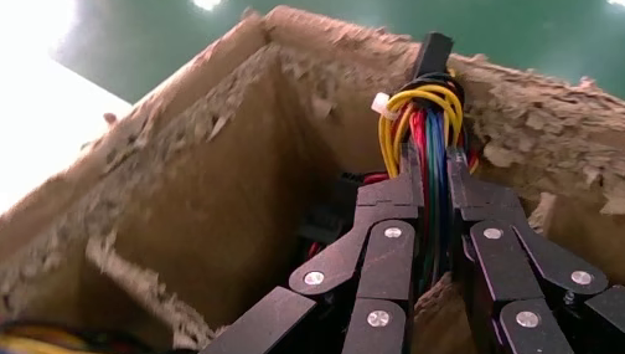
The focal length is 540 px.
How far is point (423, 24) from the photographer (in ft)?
5.463

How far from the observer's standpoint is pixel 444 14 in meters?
1.680

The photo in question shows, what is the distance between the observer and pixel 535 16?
1.610 metres

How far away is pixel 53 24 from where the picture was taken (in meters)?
1.940

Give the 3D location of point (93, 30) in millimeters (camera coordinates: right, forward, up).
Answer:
(-707, 1888, 483)

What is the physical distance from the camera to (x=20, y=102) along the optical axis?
0.673m

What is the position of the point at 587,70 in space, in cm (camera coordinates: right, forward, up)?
(78.4, 143.6, 30.5)

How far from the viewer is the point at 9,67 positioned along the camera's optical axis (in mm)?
717

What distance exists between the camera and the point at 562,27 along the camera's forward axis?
155.9cm

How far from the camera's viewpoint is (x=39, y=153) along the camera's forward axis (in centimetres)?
61.7

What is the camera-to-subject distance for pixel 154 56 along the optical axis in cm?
175.7
